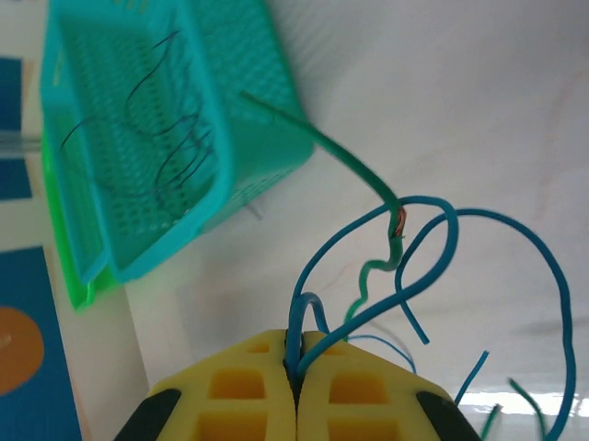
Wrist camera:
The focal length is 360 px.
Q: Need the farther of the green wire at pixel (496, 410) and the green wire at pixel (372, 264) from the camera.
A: The green wire at pixel (372, 264).
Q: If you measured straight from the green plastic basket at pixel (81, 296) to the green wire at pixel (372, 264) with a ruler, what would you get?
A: ~72.3 cm.
